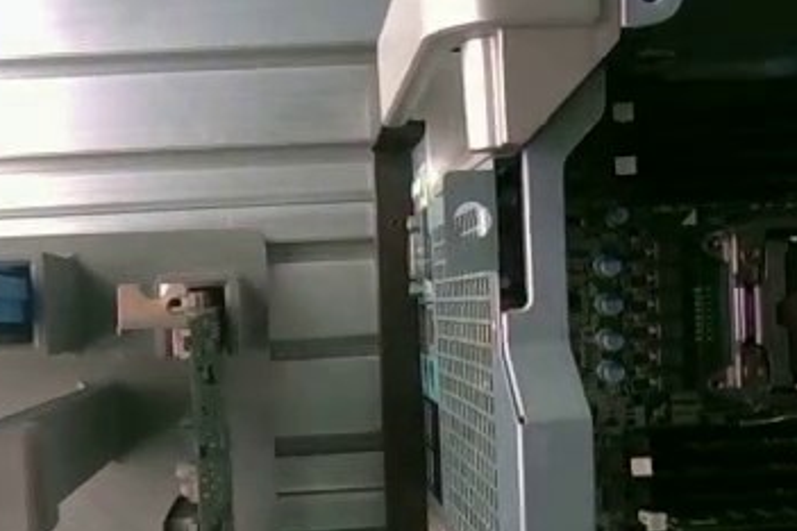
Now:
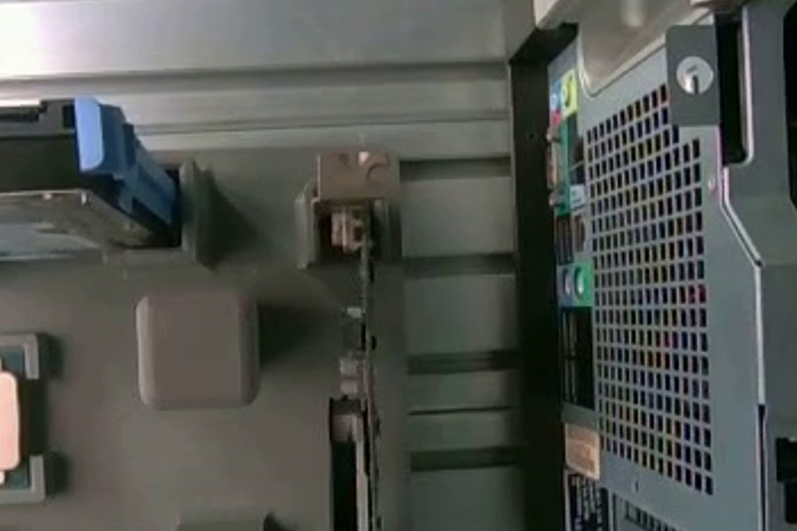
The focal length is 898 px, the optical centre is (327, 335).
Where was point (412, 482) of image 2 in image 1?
out of view
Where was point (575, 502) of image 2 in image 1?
out of view
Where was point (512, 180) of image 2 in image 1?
[376, 265]
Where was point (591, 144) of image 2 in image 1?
[435, 244]
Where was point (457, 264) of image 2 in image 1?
[326, 346]
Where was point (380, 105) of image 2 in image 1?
[249, 188]
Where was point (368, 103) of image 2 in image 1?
[237, 186]
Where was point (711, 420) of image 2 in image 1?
out of view
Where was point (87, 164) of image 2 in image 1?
out of view
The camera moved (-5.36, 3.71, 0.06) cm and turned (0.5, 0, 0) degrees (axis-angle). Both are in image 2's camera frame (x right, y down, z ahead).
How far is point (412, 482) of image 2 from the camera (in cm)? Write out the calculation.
Match in image 1: out of view, so can't triangulate
Estimated depth ≈ 36.8 cm
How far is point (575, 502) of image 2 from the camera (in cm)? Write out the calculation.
Match in image 1: out of view, so can't triangulate
Estimated depth ≈ 35.4 cm
